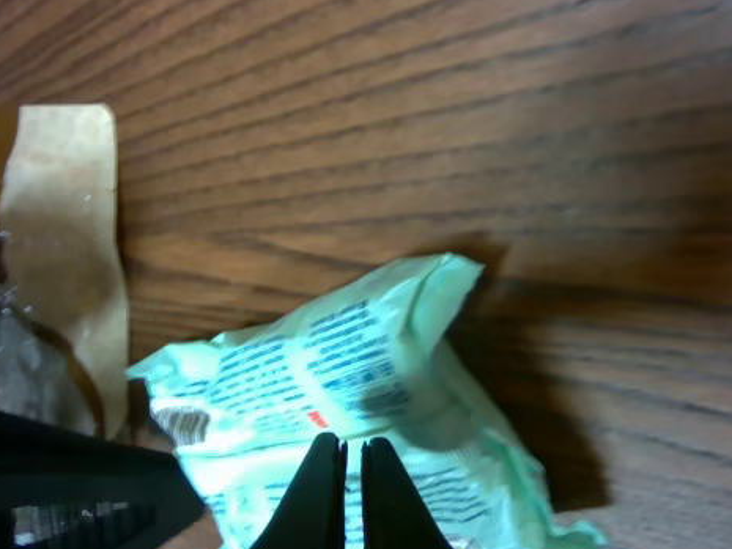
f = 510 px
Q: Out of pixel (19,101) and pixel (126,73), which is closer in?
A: Pixel (126,73) is the nearer one.
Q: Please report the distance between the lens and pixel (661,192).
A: The camera is 9.6 cm from pixel (661,192).
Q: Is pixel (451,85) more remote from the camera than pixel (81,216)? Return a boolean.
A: False
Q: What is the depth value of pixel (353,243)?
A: Approximately 13.1 cm.
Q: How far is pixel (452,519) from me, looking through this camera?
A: The camera is 11.4 cm from pixel (452,519).
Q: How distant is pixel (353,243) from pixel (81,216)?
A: My estimate is 10.2 cm.
